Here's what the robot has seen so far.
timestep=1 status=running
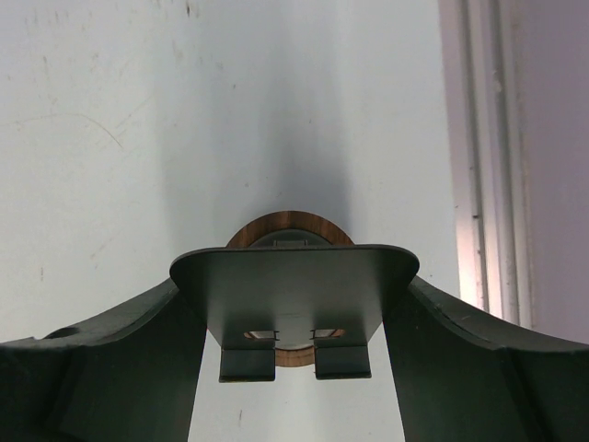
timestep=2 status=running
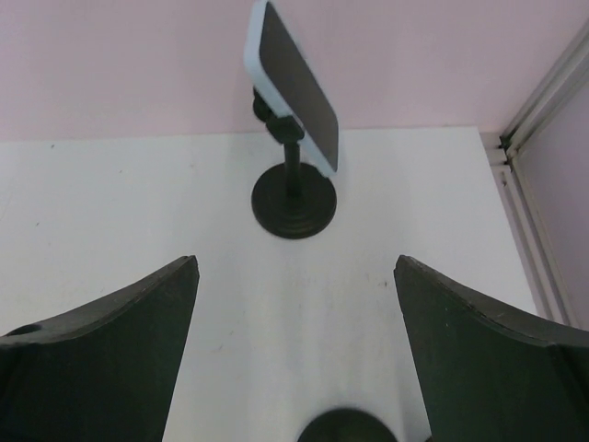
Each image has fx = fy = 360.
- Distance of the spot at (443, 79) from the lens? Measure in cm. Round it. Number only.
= 46
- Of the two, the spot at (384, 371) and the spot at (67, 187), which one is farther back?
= spot at (67, 187)
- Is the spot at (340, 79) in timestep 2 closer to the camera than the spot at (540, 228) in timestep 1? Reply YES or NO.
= NO
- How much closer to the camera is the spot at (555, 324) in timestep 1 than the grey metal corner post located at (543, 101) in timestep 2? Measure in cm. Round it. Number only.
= 22
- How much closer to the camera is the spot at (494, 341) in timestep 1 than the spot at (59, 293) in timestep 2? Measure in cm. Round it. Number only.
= 37
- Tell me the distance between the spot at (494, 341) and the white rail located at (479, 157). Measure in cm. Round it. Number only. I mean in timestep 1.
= 24
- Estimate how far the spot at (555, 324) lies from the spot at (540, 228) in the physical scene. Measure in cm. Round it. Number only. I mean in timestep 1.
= 7
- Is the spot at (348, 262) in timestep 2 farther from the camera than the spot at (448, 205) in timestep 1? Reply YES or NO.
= YES
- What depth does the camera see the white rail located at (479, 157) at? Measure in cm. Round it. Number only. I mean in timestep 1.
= 27
